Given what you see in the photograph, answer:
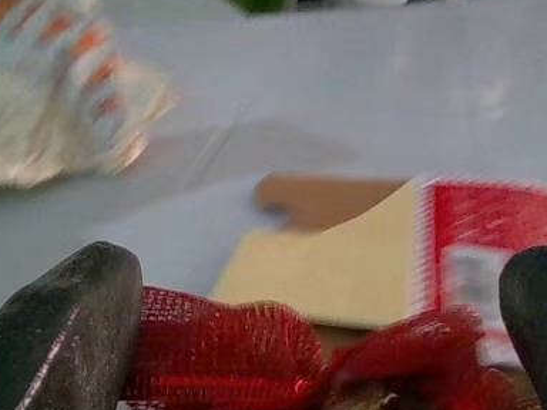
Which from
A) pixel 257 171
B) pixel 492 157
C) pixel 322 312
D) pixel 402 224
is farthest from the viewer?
pixel 492 157

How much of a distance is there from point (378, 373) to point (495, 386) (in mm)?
21

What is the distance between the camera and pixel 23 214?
0.199m

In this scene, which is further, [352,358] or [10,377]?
[352,358]

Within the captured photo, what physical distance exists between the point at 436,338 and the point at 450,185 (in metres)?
0.114

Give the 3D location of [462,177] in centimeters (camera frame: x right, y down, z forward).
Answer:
(8.7, -1.3, 26.6)

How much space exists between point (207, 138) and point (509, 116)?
0.184 m

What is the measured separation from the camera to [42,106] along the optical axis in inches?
8.13

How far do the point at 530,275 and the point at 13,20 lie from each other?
0.594 feet

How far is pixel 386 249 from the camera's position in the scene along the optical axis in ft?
0.584

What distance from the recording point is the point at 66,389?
6.6 cm

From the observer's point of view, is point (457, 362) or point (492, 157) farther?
point (492, 157)

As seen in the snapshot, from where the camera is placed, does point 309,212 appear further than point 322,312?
Yes

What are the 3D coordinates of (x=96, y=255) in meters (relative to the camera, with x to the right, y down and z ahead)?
(-0.027, 0.008, 0.089)

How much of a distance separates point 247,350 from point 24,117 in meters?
0.141

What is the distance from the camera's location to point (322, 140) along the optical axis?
0.909 ft

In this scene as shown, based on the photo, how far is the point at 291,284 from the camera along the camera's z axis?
0.543 ft

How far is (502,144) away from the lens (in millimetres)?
302

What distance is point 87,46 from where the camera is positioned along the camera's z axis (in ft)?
0.681

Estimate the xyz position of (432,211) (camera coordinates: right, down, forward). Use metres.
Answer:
(0.053, 0.002, 0.193)

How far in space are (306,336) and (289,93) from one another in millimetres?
225

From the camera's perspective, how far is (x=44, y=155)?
0.210 metres

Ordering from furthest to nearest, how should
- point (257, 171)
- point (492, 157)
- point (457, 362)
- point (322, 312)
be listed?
point (492, 157), point (257, 171), point (322, 312), point (457, 362)
